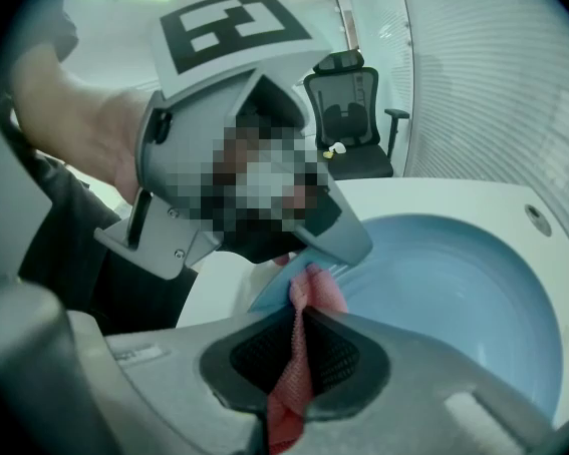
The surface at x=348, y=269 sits 12 cm from the camera.
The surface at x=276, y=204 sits 9 cm from the camera.
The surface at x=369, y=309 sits 10 cm from the camera.
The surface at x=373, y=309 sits 10 cm from the camera.
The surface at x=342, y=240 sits 10 cm from the camera.
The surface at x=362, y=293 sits 11 cm from the camera.
